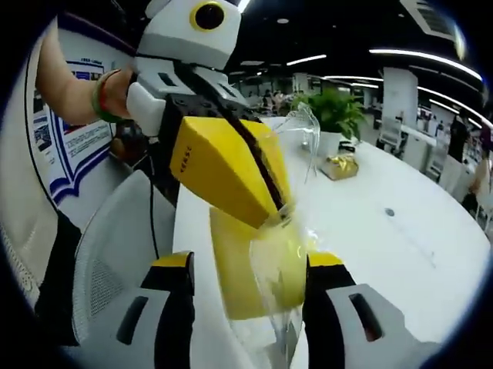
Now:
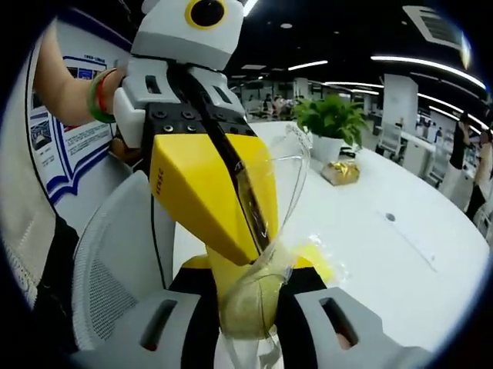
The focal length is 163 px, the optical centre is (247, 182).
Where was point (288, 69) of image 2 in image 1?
[286, 64]
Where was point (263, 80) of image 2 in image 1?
[261, 76]
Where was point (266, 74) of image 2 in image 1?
[265, 70]
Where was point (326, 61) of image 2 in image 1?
[325, 55]
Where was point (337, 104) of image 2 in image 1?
[334, 98]
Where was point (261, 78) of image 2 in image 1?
[260, 74]
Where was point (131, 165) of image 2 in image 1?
[131, 165]
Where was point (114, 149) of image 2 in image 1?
[114, 149]
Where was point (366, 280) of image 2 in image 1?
[364, 276]
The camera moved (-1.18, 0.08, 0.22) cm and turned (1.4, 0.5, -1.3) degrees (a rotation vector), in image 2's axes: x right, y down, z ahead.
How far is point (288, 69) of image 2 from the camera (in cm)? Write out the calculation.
Match in image 1: (286, 64)
Lens distortion: too large to triangulate
Depth by eye ≈ 447.4 cm
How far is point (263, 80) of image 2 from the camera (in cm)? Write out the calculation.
Match in image 1: (261, 76)
Lens distortion: too large to triangulate
Depth by eye ≈ 482.6 cm
